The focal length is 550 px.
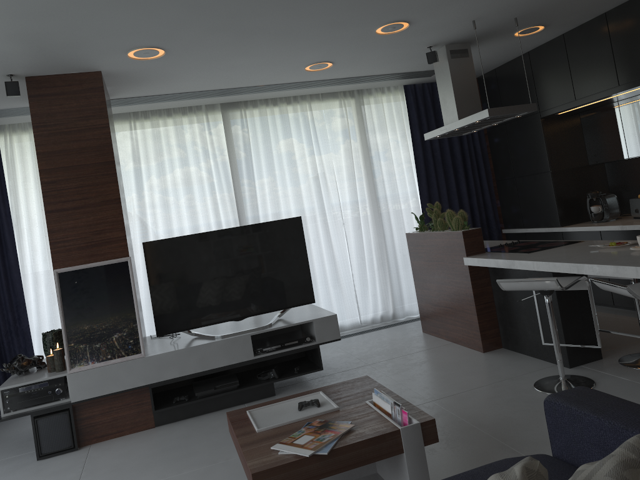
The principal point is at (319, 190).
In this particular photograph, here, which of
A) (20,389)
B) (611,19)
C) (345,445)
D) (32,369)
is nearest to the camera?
(345,445)

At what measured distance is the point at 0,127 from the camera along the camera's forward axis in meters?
5.11

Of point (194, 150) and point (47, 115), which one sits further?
point (194, 150)

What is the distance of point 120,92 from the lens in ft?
15.1

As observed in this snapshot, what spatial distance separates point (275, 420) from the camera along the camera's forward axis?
264cm

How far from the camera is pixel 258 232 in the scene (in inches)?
171

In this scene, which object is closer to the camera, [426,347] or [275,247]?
[275,247]

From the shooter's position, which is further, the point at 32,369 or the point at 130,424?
the point at 32,369

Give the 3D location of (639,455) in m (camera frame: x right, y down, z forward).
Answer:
(0.75, 0.62, 1.30)

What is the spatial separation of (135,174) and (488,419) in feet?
12.6

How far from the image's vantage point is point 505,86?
19.6 feet

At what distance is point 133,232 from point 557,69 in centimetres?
434

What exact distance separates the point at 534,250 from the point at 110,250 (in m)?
3.02

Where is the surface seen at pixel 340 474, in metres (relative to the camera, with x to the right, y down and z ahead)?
(0.10, 1.35, 2.62)

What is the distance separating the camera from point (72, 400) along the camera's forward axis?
3671 mm

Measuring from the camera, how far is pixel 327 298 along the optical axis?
5.80m

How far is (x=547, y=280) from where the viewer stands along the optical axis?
3.15 meters

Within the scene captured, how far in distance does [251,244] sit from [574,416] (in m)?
2.84

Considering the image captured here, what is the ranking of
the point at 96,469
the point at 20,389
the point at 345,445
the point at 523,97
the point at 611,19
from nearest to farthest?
the point at 345,445 → the point at 96,469 → the point at 20,389 → the point at 611,19 → the point at 523,97

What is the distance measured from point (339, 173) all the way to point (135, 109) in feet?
7.14

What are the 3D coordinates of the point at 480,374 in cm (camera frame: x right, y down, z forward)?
(111, 128, 383)

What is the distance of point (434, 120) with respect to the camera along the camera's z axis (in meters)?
6.26

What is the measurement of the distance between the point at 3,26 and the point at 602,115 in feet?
16.6
